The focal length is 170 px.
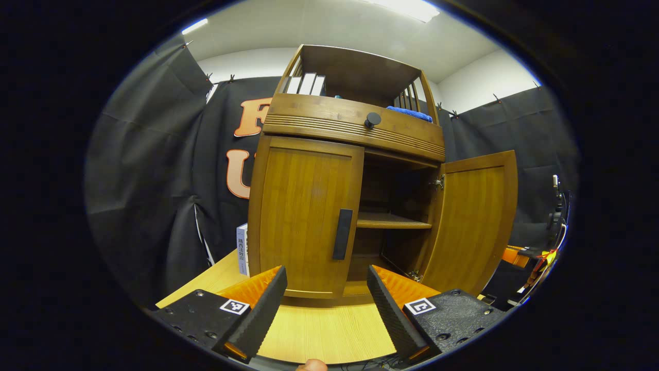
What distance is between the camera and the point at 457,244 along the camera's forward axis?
1.059ft

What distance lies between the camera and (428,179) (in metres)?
0.51

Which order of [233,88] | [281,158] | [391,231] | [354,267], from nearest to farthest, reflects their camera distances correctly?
[281,158] → [354,267] → [391,231] → [233,88]

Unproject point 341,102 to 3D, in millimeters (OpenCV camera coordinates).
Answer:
(36, -281, 420)

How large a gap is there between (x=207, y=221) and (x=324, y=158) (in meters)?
0.93

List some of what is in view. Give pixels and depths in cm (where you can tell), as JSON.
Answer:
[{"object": "round knob", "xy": [373, 119], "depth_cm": 38.3}, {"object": "desk", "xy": [319, 330]}, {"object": "inner shelf", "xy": [391, 222], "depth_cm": 48.8}, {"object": "shoe cabinet", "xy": [350, 170], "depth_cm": 41.9}, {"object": "book", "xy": [242, 250], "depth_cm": 56.7}, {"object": "blue cloth", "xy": [409, 112], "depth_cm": 46.7}]

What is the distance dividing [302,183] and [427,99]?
0.63 meters

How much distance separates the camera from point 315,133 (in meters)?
0.40

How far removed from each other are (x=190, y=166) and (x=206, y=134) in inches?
9.96

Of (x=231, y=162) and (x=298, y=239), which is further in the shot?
(x=231, y=162)

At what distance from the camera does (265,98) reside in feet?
2.82

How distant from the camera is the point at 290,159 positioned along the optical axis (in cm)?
39.9

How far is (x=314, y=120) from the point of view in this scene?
0.41 meters

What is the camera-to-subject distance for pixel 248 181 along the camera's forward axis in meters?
0.86

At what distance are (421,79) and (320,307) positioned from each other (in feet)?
3.82

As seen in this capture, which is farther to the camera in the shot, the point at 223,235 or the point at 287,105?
the point at 223,235

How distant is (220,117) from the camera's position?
0.82 metres

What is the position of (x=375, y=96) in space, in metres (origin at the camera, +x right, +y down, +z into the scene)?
(0.286, -0.631, 0.832)
